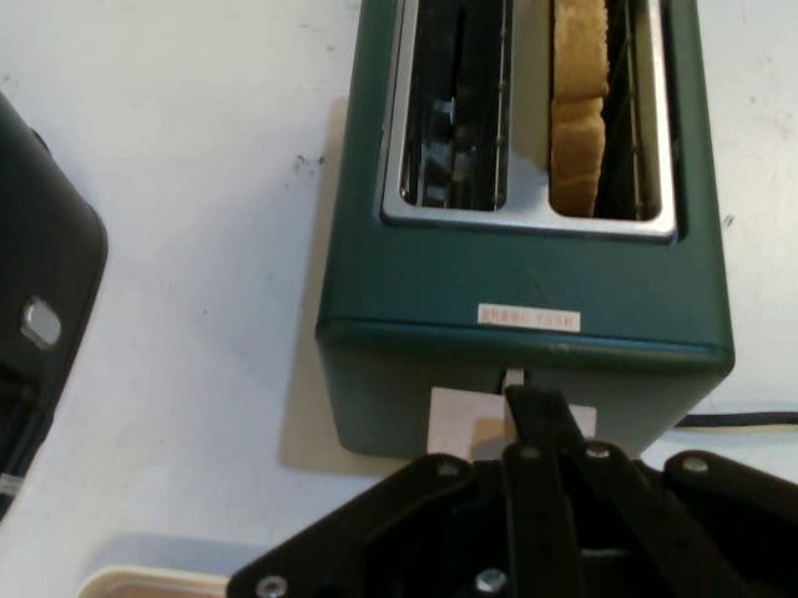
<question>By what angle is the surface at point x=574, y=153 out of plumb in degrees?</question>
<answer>15</answer>
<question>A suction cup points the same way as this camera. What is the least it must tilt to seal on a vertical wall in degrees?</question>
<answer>66</answer>
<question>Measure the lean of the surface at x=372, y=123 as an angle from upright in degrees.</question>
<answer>84</answer>
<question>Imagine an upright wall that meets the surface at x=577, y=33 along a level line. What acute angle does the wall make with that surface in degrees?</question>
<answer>57</answer>
